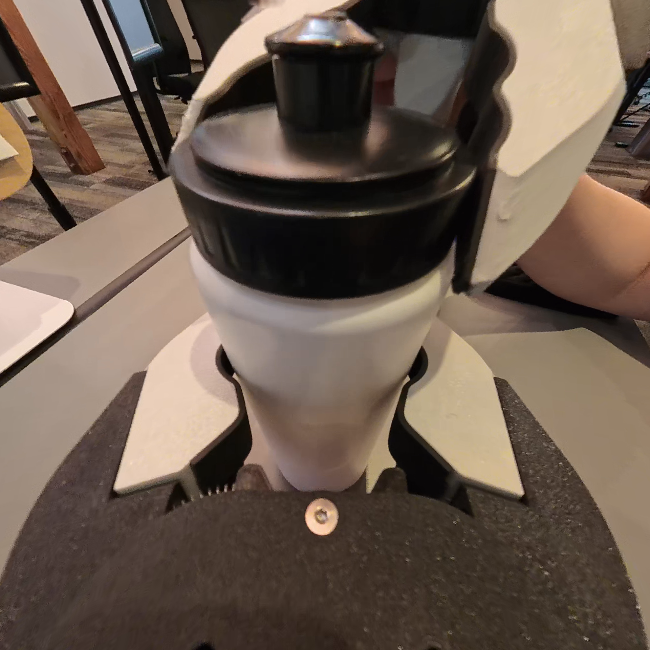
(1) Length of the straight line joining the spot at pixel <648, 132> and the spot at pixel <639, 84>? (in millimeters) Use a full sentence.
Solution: The distance separating the spot at pixel <648, 132> and the spot at pixel <639, 84> is roughly 1092 millimeters.
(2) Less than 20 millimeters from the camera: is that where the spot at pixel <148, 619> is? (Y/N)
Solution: N
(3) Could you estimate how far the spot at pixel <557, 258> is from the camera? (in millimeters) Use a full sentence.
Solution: In camera coordinates, the spot at pixel <557, 258> has a depth of 277 millimeters.
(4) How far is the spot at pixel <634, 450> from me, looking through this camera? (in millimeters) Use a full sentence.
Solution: Measured from the camera, the spot at pixel <634, 450> is 218 millimeters away.
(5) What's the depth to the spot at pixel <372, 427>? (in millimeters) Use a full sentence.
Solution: The spot at pixel <372, 427> sits 102 millimeters from the camera.
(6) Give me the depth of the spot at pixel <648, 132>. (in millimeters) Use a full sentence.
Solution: Seen from the camera, the spot at pixel <648, 132> lies at a depth of 2713 millimeters.
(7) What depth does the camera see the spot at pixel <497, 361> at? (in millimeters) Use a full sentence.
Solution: The scene depth at the spot at pixel <497, 361> is 271 millimeters.
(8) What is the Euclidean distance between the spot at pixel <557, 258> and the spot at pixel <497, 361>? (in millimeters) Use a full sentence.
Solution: Going straight from the spot at pixel <557, 258> to the spot at pixel <497, 361> covers 121 millimeters.
